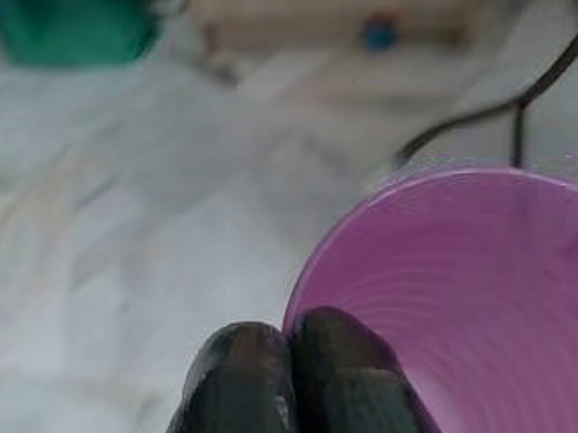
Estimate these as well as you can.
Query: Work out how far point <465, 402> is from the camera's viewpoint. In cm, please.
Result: It's roughly 15.3 centimetres from the lens.
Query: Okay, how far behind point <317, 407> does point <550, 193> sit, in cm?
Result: Around 5.8 centimetres, I think.
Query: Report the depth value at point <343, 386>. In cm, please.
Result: Point <343, 386> sits about 7.0 centimetres away.
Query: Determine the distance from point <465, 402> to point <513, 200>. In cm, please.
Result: Approximately 4.9 centimetres.
